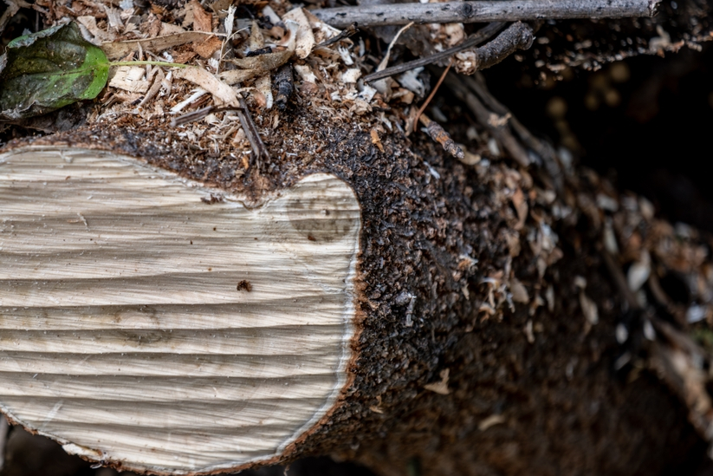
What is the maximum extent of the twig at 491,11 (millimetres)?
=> 137 mm
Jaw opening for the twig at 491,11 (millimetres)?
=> 7 mm
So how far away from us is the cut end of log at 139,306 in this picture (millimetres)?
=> 334 mm
